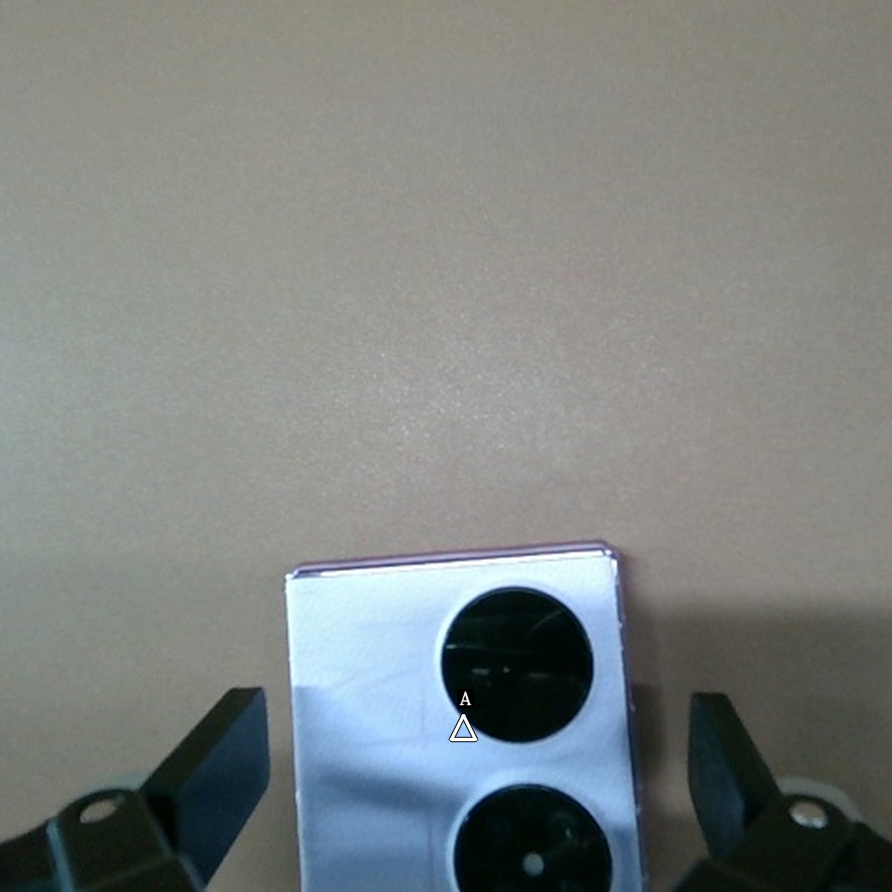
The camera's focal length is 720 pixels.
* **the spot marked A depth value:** 14 cm
